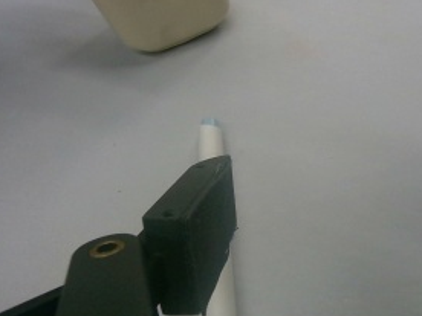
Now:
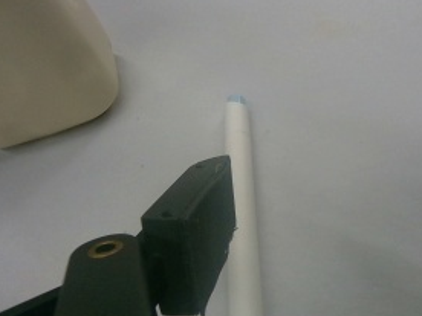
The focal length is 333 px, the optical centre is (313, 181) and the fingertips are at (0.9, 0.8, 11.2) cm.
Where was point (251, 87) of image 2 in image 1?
[223, 111]
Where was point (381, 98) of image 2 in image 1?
[357, 112]
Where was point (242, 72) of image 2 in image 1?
[215, 95]
